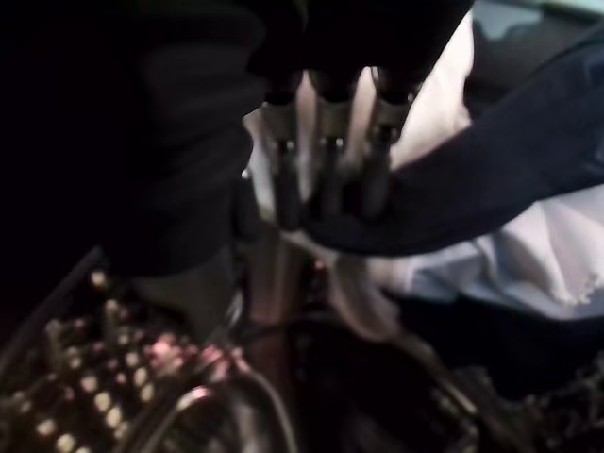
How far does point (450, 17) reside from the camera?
65mm

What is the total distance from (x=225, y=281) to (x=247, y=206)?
3.6 centimetres

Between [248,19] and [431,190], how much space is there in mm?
112

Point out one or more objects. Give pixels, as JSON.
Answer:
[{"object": "dark blue garment", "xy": [472, 180]}]

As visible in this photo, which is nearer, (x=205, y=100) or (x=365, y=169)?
(x=205, y=100)

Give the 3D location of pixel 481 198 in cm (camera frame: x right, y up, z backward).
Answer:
(8.6, 1.9, -13.3)

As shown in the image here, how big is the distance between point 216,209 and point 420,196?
9.6 centimetres

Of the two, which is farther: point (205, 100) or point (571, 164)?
point (571, 164)

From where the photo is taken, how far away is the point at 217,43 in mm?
63

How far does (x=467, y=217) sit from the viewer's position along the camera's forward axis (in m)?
0.135

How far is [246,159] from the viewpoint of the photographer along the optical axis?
3.88 inches

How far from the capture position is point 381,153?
10.6 cm

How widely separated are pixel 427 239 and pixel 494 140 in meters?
0.052

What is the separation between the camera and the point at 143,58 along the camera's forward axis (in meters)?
0.060

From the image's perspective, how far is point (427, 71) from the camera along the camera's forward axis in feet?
0.260

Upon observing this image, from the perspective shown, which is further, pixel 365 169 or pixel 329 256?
pixel 329 256

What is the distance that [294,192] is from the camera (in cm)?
13.1

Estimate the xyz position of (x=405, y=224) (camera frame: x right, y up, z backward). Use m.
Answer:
(0.055, 0.008, -0.140)
